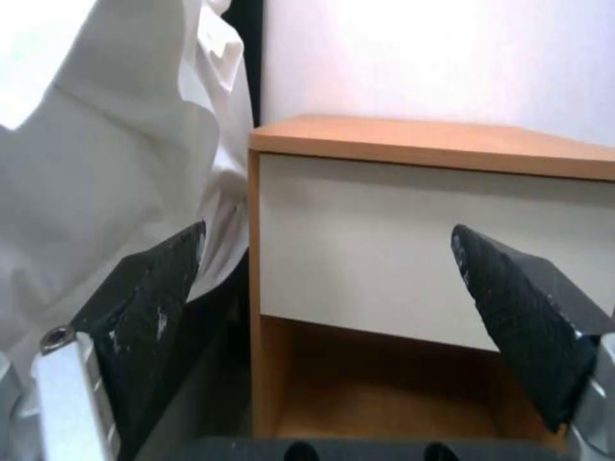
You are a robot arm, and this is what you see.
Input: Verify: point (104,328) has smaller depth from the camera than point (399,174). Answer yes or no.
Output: Yes
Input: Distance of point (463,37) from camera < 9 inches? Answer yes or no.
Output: No
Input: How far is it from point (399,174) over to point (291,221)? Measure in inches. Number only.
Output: 4.5
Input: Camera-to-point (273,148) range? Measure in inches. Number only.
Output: 11.8
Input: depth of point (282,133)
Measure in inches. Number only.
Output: 12.1
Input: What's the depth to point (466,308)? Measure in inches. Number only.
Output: 12.1
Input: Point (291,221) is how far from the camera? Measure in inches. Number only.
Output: 13.0
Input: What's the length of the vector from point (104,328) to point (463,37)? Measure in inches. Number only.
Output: 25.1
